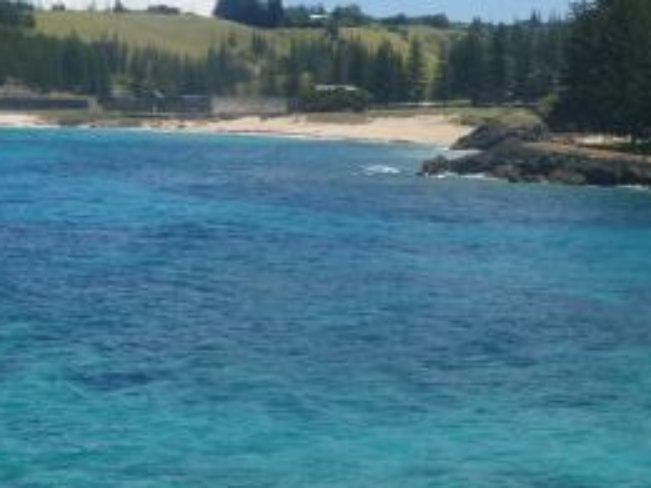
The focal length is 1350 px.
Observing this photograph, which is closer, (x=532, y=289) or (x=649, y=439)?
(x=649, y=439)

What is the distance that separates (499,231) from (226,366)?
124 feet

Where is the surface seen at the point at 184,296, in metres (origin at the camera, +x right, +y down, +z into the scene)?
(-5.07, 1.88, 48.81)

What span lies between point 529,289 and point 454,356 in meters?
13.9

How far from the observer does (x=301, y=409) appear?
1242 inches

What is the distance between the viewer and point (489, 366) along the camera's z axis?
3669 centimetres

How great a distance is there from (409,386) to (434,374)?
1720 mm

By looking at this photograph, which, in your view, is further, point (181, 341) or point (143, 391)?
point (181, 341)

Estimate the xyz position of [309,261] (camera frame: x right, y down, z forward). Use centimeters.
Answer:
(-71, 76, 5941)

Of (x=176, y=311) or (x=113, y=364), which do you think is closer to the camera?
(x=113, y=364)

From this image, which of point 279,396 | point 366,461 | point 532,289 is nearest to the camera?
point 366,461

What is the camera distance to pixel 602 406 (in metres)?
31.9

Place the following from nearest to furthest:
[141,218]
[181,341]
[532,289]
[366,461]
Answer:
[366,461], [181,341], [532,289], [141,218]

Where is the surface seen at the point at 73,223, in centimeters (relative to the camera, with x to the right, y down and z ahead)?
(-1410, -113, 7627)

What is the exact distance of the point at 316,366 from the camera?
36488 millimetres

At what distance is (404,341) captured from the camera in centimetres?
4032

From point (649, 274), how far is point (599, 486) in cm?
3147

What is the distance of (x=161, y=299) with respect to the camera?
48233 millimetres

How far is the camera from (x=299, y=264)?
58459mm

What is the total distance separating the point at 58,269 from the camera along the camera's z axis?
186ft

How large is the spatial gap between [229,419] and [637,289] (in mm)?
25507

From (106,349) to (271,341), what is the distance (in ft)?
15.8

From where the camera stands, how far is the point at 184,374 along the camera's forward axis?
3520cm
